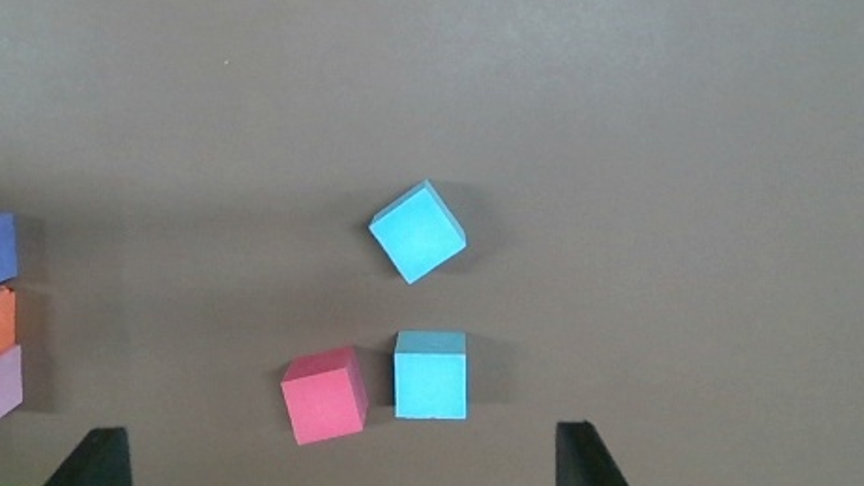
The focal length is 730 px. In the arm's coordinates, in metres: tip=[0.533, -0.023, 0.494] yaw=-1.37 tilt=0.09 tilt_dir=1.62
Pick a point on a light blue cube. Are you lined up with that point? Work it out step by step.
Light blue cube: at (416, 228)
Where the gripper would land: (423, 187)
Error right in the image ≈ -0.007 m
Error up in the image ≈ -0.034 m
Image right, in the arm's axes = (cos(yaw), sin(yaw)) = (cos(-1.37), sin(-1.37)) = (0.199, -0.980)
Image up, in the arm's axes = (-sin(yaw), cos(yaw)) = (0.980, 0.199)
Move = error right × image right + error up × image up = -0.007 × (0.199, -0.980) + (-0.034) × (0.980, 0.199) = (-0.035, 0.000) m
New position = tip + move = (0.533, -0.023) + (-0.035, 0.000) = (0.498, -0.023) m
Distance to move = √((-0.035)² + 0.000²) = 0.035 m
Lined up (within 0.02 m)? 0.035 ≥ 0.02, so no
